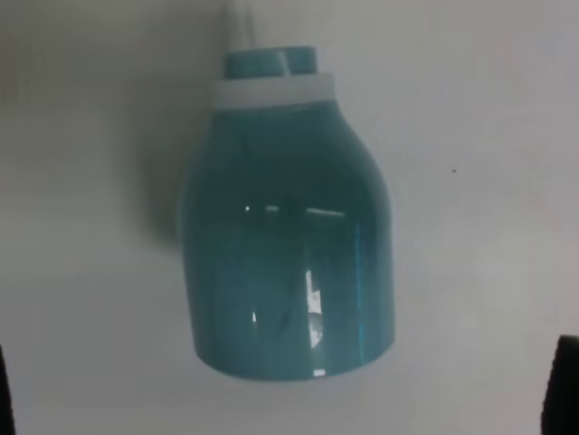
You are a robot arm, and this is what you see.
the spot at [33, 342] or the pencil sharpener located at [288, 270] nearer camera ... The pencil sharpener located at [288, 270]
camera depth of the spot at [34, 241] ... 244 mm
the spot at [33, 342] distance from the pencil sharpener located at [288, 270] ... 142 mm
